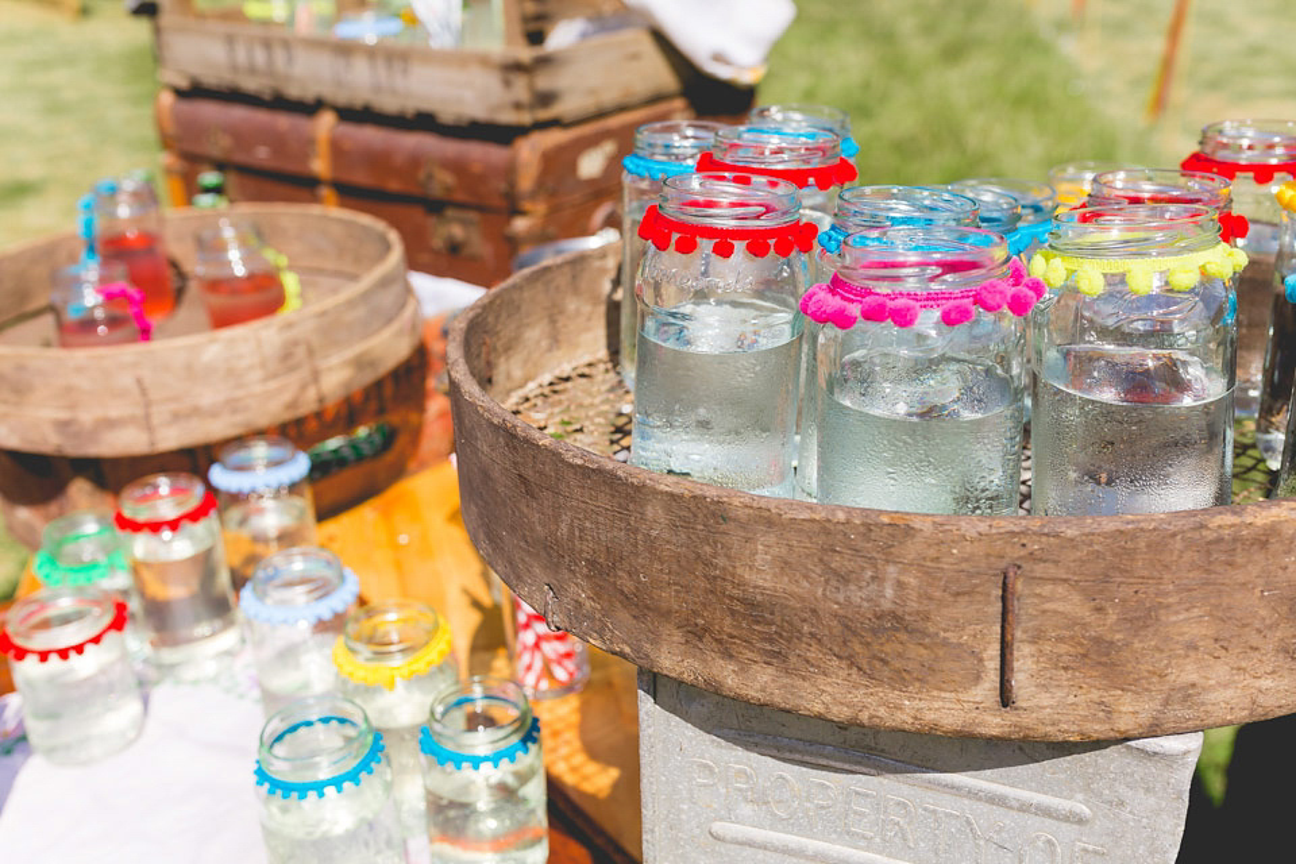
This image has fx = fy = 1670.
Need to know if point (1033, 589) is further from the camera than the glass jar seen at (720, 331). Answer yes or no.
No
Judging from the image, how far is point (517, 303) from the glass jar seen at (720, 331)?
168mm
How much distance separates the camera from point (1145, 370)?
667mm
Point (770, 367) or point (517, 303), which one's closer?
Point (770, 367)
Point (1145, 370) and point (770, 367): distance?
151mm
